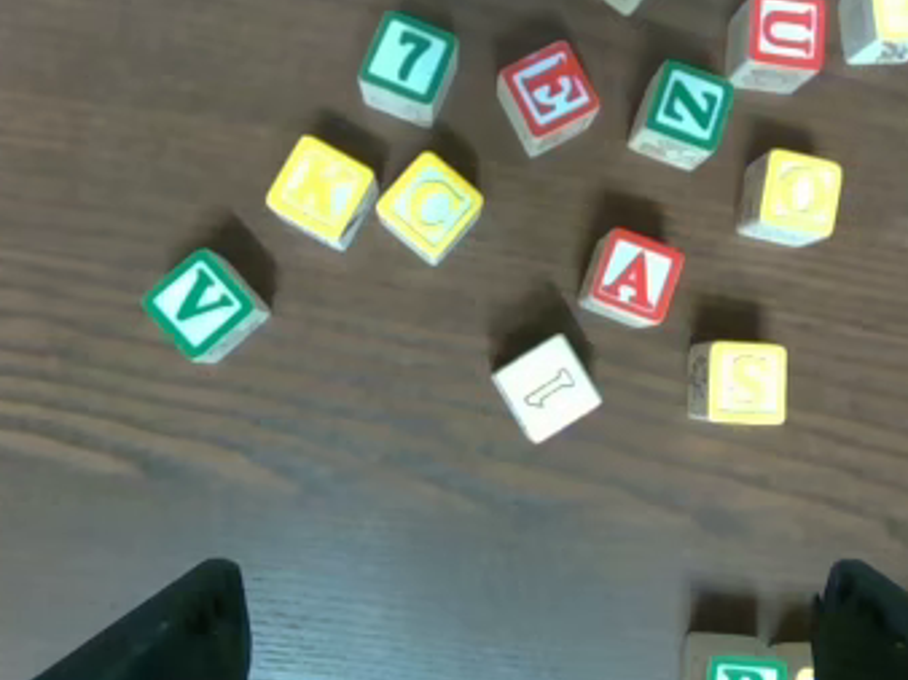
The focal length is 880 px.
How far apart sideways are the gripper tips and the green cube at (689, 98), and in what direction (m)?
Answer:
right: 0.064m
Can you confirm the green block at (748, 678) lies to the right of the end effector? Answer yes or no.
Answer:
yes
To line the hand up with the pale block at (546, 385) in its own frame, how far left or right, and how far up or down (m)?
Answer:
right: 0.008m; down: 0.097m
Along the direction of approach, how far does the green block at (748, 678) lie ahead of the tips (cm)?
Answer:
15.6cm
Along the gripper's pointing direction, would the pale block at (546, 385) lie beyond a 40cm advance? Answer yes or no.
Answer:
no
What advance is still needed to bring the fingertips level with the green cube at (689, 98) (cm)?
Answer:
26.7cm
